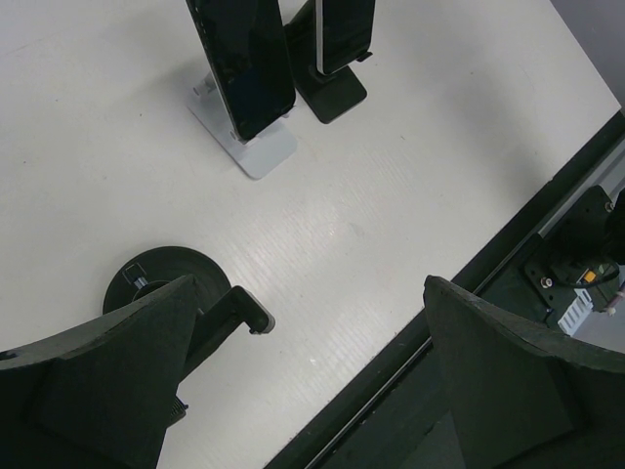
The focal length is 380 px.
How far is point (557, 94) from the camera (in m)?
0.560
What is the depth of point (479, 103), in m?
0.509
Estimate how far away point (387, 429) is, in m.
0.395
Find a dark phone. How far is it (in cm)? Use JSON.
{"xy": [241, 31], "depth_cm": 28.5}
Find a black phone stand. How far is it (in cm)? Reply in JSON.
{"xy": [330, 95], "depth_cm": 43.5}
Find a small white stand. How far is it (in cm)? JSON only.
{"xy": [259, 155], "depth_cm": 39.8}
